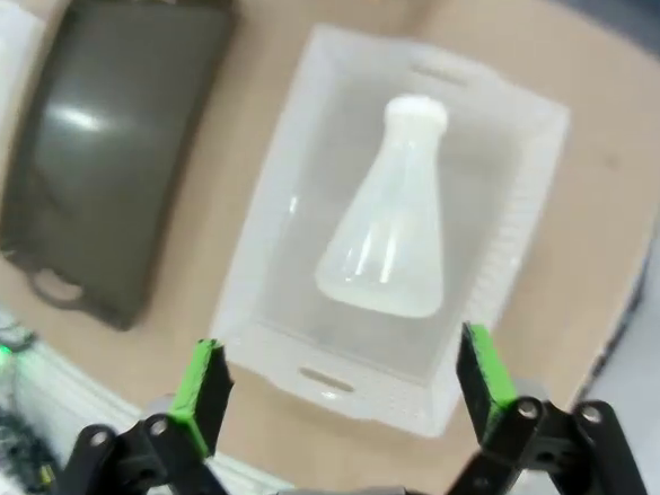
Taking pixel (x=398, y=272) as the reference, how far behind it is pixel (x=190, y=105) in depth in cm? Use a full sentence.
The depth of pixel (x=190, y=105) exceeds that of pixel (x=398, y=272) by 7 centimetres.
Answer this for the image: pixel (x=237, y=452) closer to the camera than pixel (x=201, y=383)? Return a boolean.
False
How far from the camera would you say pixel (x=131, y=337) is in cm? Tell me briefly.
Looking through the camera, pixel (x=131, y=337) is about 44 centimetres away.
